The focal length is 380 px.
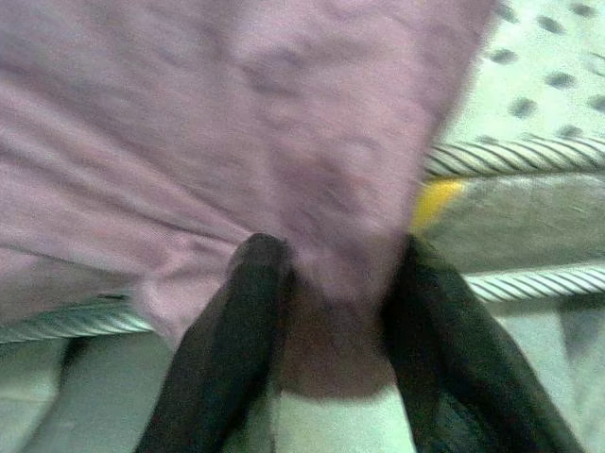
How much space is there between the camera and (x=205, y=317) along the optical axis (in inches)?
2.58

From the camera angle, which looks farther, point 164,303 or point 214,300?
point 164,303

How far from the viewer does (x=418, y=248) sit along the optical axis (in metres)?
0.074

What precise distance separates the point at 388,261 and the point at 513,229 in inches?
3.57

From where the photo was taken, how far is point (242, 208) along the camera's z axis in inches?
3.98

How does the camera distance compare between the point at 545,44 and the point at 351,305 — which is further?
the point at 545,44

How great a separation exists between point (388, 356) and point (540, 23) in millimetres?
128

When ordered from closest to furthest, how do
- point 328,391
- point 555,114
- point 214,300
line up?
point 214,300 → point 328,391 → point 555,114

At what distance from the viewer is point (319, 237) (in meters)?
0.088

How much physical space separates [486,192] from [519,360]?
0.070 m

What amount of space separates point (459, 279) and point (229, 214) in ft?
0.195

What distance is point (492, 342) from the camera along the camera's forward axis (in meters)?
0.060

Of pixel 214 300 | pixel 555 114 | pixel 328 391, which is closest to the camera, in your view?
pixel 214 300

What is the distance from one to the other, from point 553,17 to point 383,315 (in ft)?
0.424

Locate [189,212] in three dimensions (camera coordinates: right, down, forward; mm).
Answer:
(-31, -3, 104)

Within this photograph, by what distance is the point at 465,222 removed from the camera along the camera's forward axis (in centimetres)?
12.4

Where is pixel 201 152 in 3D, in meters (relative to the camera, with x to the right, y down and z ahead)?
(-0.027, -0.019, 0.101)

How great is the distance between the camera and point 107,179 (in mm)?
102

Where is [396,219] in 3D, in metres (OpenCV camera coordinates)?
(0.020, -0.001, 0.083)

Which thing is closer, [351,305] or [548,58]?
[351,305]

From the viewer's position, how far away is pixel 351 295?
81 mm

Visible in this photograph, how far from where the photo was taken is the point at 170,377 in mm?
60
